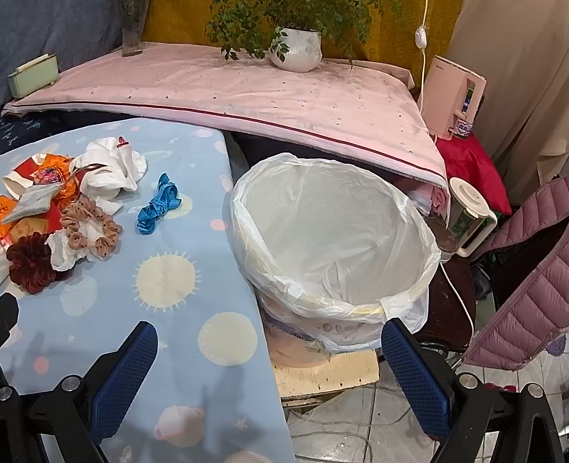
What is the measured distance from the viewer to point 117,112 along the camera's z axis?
49.7 cm

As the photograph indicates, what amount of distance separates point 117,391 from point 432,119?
35.53 inches

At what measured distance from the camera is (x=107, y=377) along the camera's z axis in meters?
0.064

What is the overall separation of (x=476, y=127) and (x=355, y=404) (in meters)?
1.177

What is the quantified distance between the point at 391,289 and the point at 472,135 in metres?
0.878

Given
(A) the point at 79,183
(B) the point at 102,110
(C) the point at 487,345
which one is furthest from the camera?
(C) the point at 487,345

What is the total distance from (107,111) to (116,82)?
0.185m

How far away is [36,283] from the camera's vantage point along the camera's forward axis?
201 millimetres

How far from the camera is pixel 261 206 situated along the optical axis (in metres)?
0.380

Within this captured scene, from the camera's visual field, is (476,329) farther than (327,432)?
Yes

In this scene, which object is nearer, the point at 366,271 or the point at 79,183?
the point at 79,183

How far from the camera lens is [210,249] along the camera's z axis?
0.282m

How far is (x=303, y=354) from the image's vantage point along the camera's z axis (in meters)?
0.401

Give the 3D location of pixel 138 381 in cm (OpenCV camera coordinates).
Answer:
(-5.4, 5.5, 8.1)

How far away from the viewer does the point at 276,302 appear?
25.7 cm

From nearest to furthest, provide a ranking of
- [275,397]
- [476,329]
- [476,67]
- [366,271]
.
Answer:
[275,397]
[366,271]
[476,67]
[476,329]

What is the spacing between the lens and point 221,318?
9.14 inches

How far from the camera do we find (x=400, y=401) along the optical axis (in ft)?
2.773

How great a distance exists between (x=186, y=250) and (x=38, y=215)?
199 mm

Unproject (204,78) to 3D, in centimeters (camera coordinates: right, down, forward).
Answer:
(-19.7, -39.1, 61.0)

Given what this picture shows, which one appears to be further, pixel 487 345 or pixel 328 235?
pixel 487 345

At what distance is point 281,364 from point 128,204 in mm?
348

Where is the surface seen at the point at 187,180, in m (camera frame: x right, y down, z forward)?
(-0.132, -0.072, 0.362)
